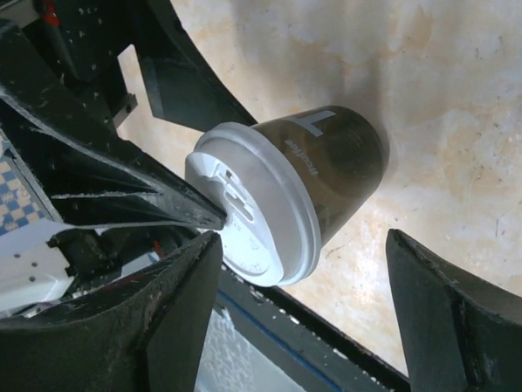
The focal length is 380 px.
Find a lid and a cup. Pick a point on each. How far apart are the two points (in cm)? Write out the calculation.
Lid: pixel (240, 171), depth ≈ 16.4 cm
Cup: pixel (291, 169), depth ≈ 16.6 cm
Difference in the image plane ≈ 2.2 cm
Depth difference = 16.6 − 16.4 = 0.2 cm
Straight-line distance = √(difference in the image plane² + depth difference²) = √(2.2² + 0.2²) = 2.2 cm
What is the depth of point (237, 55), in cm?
29.3
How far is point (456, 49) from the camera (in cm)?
18.3
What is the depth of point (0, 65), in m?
0.123
